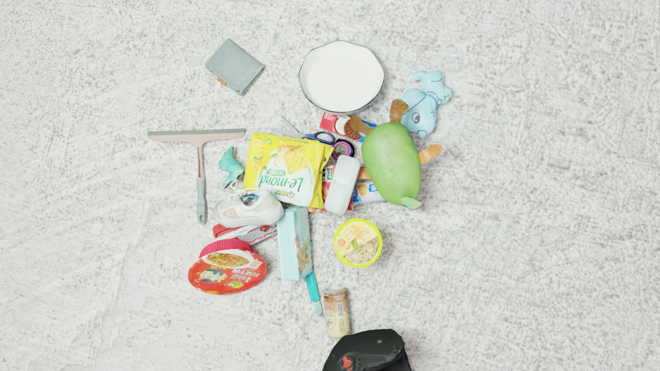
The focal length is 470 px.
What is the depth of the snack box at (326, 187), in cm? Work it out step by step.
Edges: (326, 166), (326, 211)
Physical size ≈ 11.1 cm
Apparent size = 211 - 166 = 45 px
Depth = focal length × physical size / apparent size = 470 × 11.1 / 45 = 115.9 cm
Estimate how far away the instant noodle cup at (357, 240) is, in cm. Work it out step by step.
Edges: (333, 243), (382, 243)
Physical size ≈ 11.9 cm
Apparent size = 382 - 333 = 49 px
Depth = focal length × physical size / apparent size = 470 × 11.9 / 49 = 114.1 cm
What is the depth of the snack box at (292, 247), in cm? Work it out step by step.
Edges: (291, 206), (297, 280)
Physical size ≈ 18.3 cm
Apparent size = √((297 - 291)² + (280 - 206)²) = 74 px
Depth = focal length × physical size / apparent size = 470 × 18.3 / 74 = 116.2 cm
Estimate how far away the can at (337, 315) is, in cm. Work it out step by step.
Edges: (334, 287), (338, 337)
Physical size ≈ 12.5 cm
Apparent size = √((338 - 334)² + (337 - 287)²) = 50 px
Depth = focal length × physical size / apparent size = 470 × 12.5 / 50 = 117.5 cm
